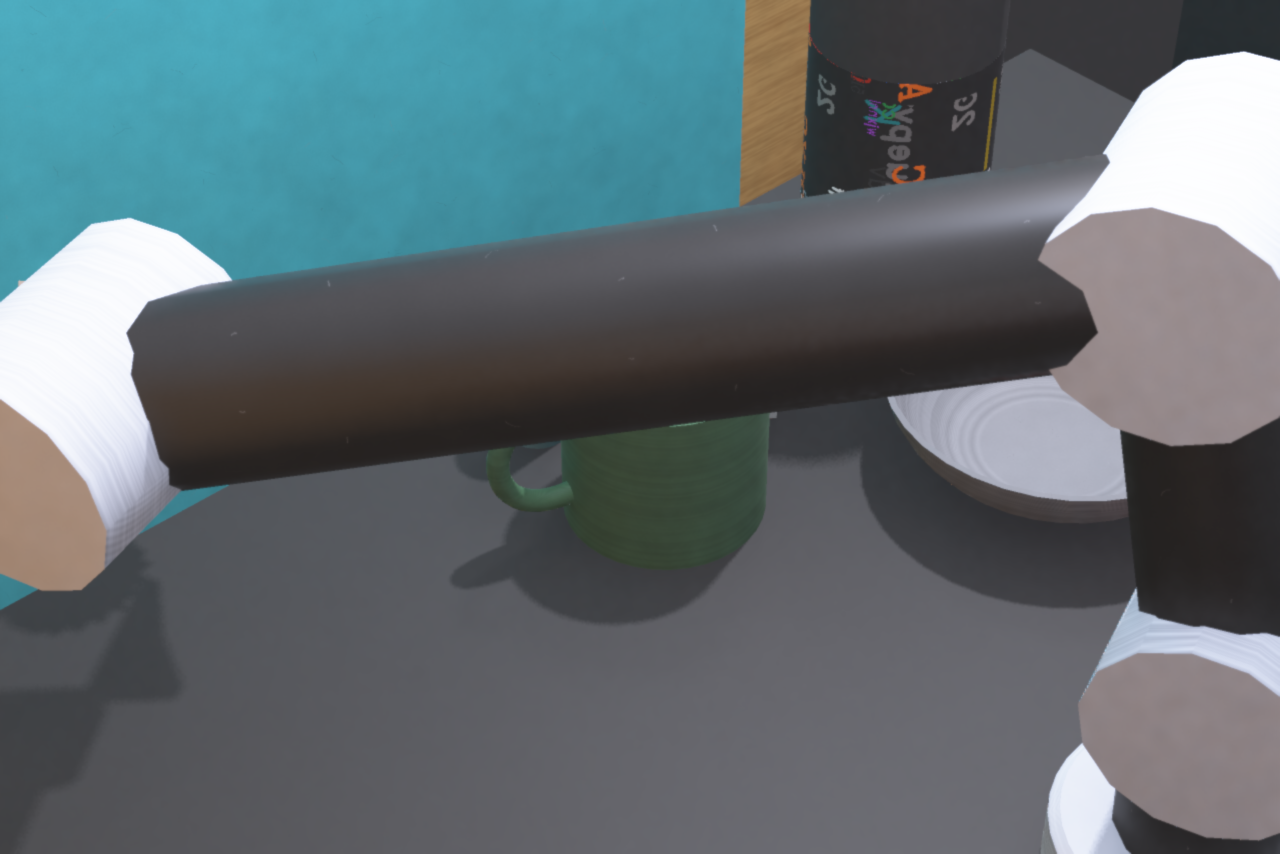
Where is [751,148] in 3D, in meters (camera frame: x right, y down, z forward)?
(0.118, -0.294, 2.466)

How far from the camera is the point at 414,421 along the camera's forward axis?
2.348 ft

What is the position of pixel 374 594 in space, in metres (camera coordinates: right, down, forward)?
(-0.113, 0.072, 0.998)

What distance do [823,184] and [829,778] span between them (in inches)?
11.48

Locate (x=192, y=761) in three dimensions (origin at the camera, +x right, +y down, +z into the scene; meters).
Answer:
(-0.178, 0.133, 0.928)

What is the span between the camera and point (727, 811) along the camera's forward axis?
35.76 inches

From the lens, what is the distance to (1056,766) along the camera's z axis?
0.925 m

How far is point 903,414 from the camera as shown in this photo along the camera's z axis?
41.00 inches

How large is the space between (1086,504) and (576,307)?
1.148ft

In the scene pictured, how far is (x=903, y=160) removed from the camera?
3.412 ft

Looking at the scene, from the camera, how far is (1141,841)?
83.9cm

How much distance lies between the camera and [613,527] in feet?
3.282

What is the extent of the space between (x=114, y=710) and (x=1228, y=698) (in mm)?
449

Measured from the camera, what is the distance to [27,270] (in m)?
1.226

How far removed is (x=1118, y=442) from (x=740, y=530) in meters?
0.186

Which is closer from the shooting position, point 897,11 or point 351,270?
point 351,270

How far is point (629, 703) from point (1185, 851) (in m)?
0.236

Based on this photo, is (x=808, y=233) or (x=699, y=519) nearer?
(x=808, y=233)

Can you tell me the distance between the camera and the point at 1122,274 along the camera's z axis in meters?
0.673

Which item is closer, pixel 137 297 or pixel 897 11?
pixel 137 297

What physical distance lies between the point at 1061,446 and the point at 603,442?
0.226 m
